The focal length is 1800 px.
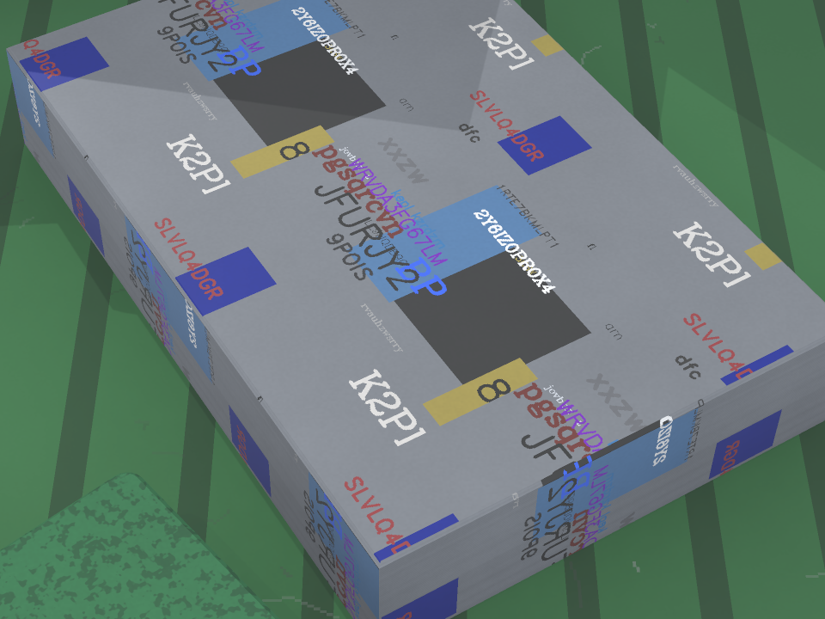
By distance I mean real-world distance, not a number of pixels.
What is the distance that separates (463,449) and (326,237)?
61mm

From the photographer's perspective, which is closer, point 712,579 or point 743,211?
point 712,579

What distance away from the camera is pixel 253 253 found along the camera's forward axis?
36.6 cm

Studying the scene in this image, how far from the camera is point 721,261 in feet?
1.202

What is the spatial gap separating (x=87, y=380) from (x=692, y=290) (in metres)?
0.129

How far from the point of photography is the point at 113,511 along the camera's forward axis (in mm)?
327

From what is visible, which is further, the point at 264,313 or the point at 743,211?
the point at 743,211

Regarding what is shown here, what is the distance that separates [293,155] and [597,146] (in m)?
0.066

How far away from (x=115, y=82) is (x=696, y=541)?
161 mm

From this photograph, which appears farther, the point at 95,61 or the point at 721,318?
the point at 95,61

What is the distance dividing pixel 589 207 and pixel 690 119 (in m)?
0.076

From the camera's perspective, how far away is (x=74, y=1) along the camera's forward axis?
468 mm

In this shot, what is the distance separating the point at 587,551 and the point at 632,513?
0.038 ft

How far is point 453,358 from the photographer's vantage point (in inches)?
13.71

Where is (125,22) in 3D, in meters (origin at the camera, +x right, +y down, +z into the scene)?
(-0.066, -0.066, 0.414)

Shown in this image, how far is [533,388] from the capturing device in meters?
0.343

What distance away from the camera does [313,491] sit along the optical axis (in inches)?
13.12

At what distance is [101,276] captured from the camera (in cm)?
40.3

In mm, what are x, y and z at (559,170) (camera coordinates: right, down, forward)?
(31, -30, 384)

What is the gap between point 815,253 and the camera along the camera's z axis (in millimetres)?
411

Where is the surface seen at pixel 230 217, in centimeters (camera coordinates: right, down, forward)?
(-3.8, -1.9, 37.3)
